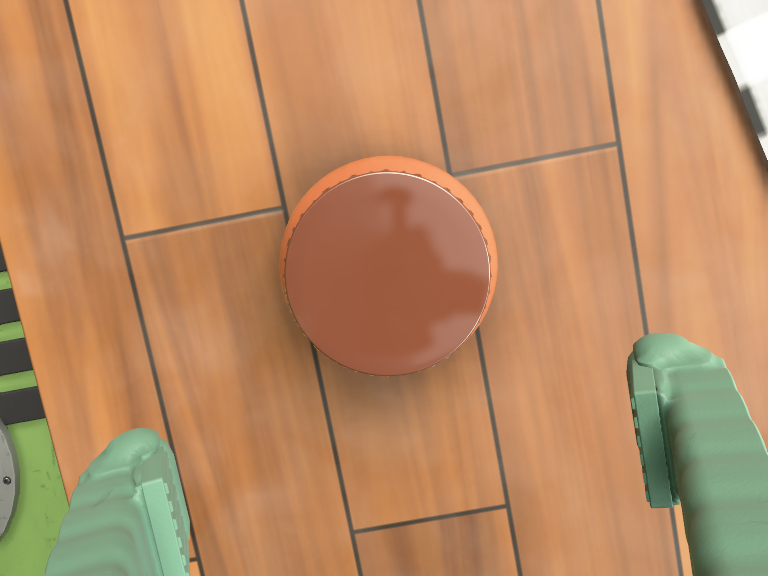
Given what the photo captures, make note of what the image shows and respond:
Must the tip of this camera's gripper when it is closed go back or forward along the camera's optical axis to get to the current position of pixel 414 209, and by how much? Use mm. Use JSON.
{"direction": "forward", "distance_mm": 49}

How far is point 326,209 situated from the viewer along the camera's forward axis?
0.278m

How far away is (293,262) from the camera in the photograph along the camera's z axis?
0.281 m

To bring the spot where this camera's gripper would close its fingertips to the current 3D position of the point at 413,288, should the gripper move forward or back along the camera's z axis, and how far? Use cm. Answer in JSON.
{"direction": "forward", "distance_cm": 5.3}

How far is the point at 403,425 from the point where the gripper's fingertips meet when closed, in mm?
129

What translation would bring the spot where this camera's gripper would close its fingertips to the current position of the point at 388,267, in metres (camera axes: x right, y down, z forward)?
(-0.005, -0.057, 0.053)

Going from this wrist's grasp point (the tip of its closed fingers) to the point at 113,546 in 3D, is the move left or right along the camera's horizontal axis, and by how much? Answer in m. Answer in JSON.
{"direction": "left", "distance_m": 0.066}

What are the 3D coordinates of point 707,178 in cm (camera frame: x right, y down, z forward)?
(15.2, -5.1, 33.7)

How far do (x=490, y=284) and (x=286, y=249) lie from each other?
0.089m

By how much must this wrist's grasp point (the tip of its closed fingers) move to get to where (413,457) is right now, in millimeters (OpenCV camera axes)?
(8, 36, 130)

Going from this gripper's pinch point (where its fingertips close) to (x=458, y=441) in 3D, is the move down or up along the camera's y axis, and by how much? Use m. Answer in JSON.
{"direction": "down", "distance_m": 0.027}

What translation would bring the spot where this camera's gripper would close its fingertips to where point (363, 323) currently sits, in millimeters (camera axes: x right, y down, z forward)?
(-14, -35, 56)

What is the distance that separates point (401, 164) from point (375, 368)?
0.284 ft

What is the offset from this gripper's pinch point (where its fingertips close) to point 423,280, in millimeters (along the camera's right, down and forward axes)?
(9, -52, 53)

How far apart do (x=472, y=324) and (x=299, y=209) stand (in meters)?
0.089

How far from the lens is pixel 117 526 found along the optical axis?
0.558 ft

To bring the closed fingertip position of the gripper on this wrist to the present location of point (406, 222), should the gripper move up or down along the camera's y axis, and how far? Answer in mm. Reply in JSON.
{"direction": "up", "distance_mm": 74}

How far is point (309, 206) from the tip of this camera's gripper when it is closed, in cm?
10.1

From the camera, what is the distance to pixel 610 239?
342 mm

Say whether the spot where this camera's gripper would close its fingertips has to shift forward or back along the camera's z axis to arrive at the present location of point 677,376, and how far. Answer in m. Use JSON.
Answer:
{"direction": "back", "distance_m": 0.032}
